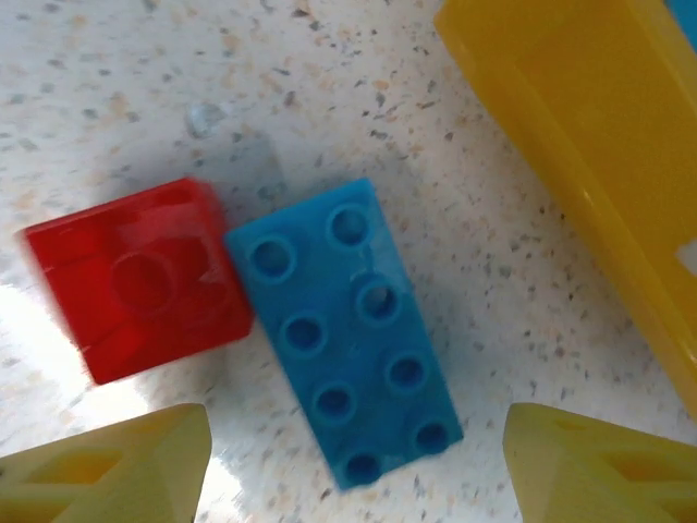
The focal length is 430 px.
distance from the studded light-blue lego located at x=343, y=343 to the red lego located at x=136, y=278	4.2 cm.
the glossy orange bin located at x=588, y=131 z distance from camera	7.2 cm.
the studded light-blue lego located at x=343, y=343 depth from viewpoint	8.9 cm.
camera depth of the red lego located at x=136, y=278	7.9 cm.
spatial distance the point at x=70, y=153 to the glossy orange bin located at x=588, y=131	10.5 cm.
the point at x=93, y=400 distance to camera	10.3 cm.
